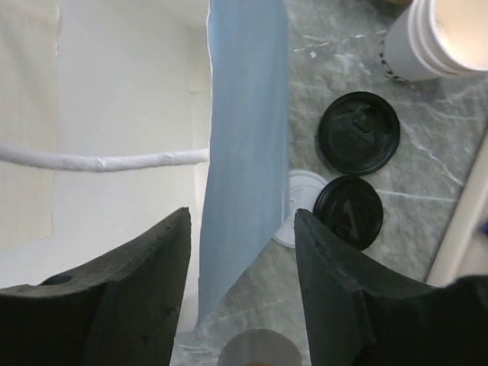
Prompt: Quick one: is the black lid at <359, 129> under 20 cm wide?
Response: Yep

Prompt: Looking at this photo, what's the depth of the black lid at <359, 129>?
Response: The black lid at <359, 129> sits about 40.2 cm away.

